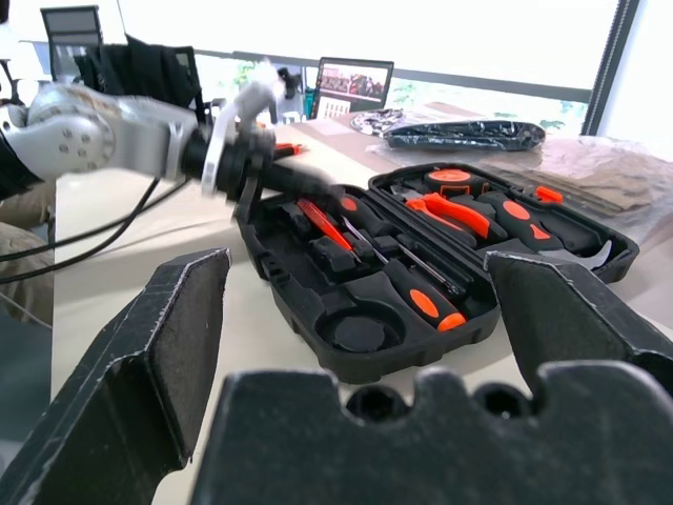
> does the camera sit more than 300 mm from the point at (188,217)
Return a boolean.
true
> The point at (24,180) — depth in mm? No need to be exact.
310 mm
> How far away from the viewer does the point at (273,100) sit in mm? No need to be exact.
326 mm
